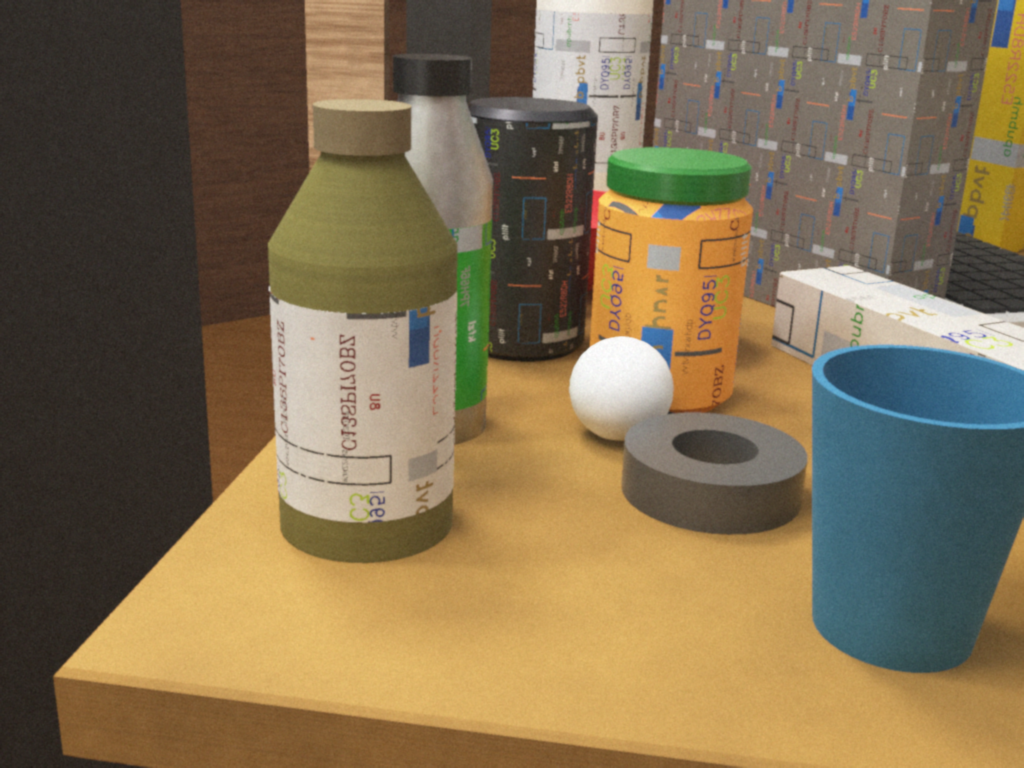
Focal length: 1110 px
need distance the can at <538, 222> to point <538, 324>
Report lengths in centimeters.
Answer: 5.1 cm.
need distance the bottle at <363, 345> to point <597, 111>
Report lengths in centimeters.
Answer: 54.2 cm.
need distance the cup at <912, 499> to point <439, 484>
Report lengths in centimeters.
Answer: 15.0 cm.
